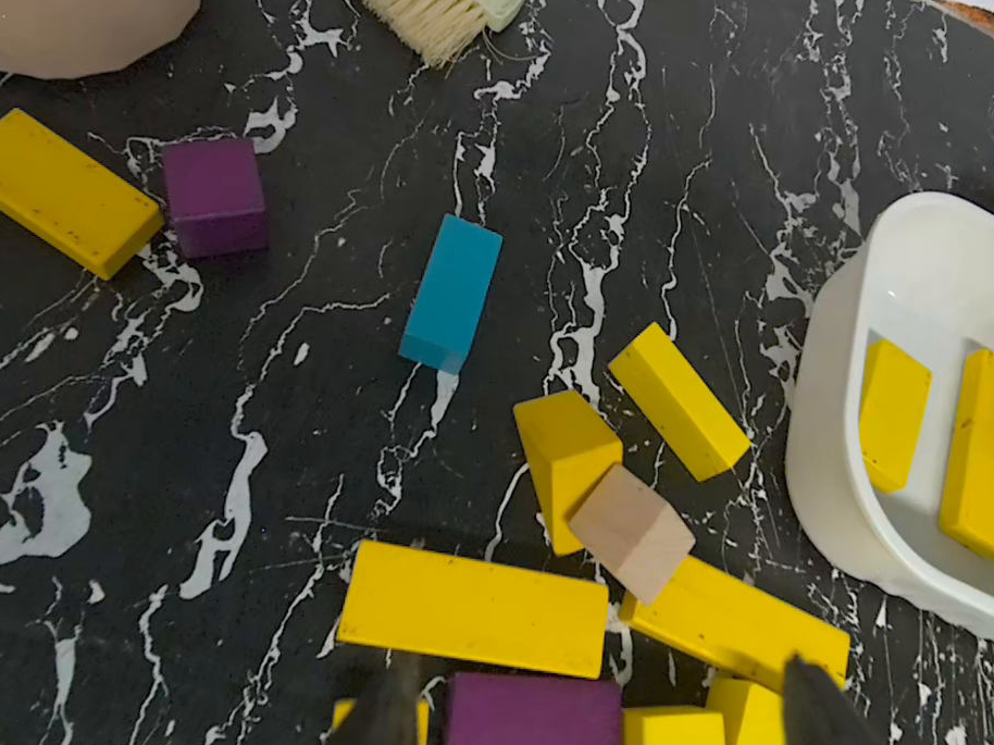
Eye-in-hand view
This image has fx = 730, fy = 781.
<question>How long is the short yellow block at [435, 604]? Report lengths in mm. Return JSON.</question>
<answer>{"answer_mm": 88}</answer>
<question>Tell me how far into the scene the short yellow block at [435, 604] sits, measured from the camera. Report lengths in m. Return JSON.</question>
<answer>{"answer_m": 0.244}</answer>
